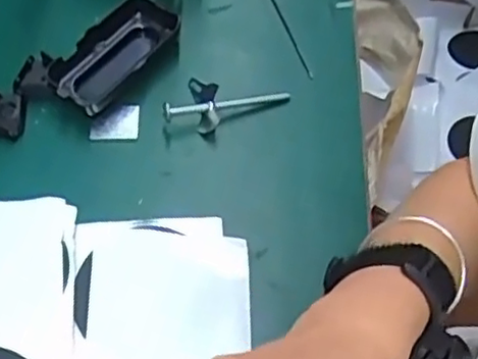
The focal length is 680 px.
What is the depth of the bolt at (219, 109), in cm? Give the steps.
Edge pixels: (163, 112), (290, 95)
True size ≈ 9.9 cm
Apparent size = √((290 - 163)² + (112 - 95)²) = 128 px
Distance from the camera = focal length × true size / apparent size = 680 × 9.9 / 128 = 52.6 cm
